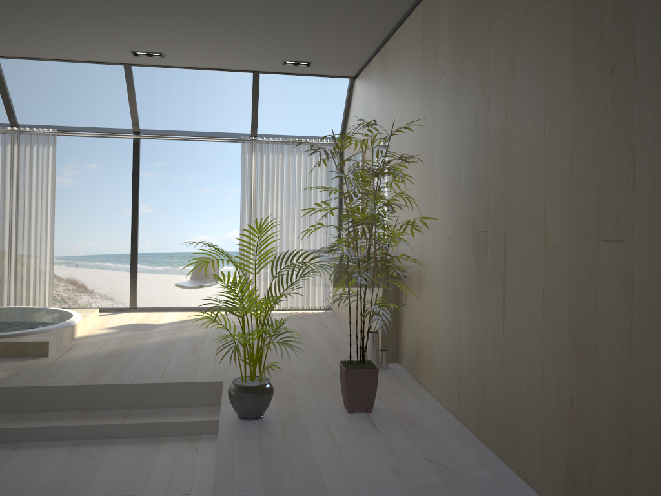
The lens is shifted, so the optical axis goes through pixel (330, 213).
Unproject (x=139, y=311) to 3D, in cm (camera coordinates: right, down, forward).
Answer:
(-226, 115, 673)

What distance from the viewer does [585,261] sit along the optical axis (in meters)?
2.11

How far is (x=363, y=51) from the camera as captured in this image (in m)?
5.50

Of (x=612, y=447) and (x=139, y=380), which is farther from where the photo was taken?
(x=139, y=380)

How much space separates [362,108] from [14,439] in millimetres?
4250

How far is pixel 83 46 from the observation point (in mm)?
5499

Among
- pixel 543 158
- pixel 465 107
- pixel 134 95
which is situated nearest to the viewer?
pixel 543 158

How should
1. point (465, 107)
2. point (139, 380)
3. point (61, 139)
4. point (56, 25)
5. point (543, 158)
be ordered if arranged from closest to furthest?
point (543, 158), point (465, 107), point (139, 380), point (56, 25), point (61, 139)

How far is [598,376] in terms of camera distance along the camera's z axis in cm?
202

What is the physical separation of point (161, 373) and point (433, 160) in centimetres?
245

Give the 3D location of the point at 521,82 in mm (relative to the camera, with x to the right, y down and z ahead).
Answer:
(877, -603, 2627)

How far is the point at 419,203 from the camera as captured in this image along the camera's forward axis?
13.4 feet

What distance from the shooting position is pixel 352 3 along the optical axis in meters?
4.28

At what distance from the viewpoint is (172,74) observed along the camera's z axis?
54.9ft

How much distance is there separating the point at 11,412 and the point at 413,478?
2736mm

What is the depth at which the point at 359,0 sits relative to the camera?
4228mm

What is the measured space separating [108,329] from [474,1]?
456 cm

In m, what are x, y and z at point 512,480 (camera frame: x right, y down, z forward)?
(0.80, 1.18, 2.52)

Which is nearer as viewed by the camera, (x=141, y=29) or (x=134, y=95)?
(x=141, y=29)

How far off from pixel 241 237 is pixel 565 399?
505 centimetres

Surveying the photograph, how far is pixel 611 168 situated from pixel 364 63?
424cm

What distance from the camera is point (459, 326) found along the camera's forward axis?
3.30 metres

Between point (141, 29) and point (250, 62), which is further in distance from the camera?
point (250, 62)
